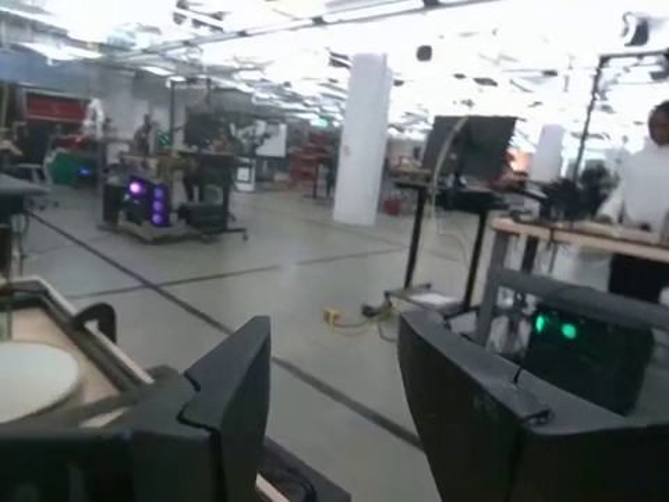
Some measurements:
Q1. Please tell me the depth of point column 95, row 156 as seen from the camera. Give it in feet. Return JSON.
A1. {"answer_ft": 17.0}

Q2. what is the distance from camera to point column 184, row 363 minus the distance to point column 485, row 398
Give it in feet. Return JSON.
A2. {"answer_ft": 7.6}

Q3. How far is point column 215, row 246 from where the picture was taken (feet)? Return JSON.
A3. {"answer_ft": 15.8}

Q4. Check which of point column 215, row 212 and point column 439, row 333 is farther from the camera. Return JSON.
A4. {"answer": "point column 215, row 212"}

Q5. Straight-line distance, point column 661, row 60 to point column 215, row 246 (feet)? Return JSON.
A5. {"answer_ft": 12.9}

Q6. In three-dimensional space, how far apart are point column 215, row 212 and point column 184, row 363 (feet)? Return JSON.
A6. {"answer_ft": 9.5}

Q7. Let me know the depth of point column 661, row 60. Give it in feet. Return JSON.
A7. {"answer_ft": 9.8}

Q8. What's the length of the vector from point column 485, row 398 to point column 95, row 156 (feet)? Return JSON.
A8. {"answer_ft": 19.6}

